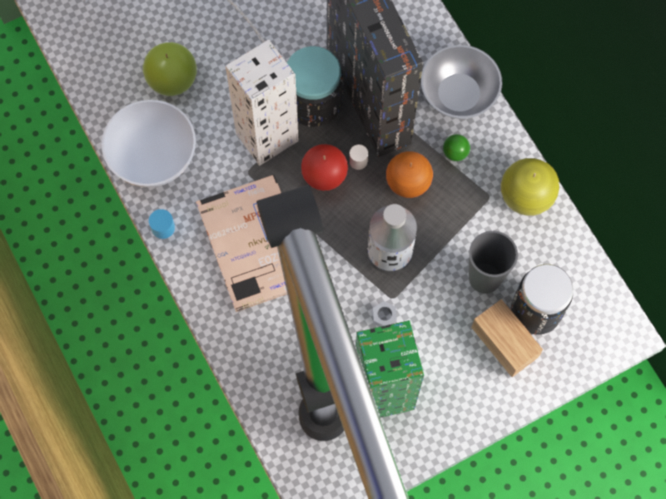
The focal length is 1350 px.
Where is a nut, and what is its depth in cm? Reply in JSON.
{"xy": [381, 308], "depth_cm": 188.0}
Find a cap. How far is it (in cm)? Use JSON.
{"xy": [358, 157], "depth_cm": 193.6}
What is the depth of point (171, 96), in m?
2.001
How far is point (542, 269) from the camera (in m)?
1.798
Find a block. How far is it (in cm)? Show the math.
Position in the image: (506, 338)
Edges: (485, 311), (528, 365)
Apparent size = sqrt((528 - 485)**2 + (365 - 311)**2) = 69 px
Physical size ~ 9.4 cm
Depth = focal length * physical size / apparent size = 1350 * 9.4 / 69 = 183.9 cm
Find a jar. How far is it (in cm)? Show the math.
Position in the image: (316, 85)
Edges: (311, 47), (324, 124)
Apparent size = sqrt((324 - 311)**2 + (124 - 47)**2) = 78 px
Physical size ~ 11.9 cm
Depth = focal length * physical size / apparent size = 1350 * 11.9 / 78 = 206.0 cm
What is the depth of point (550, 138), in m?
2.602
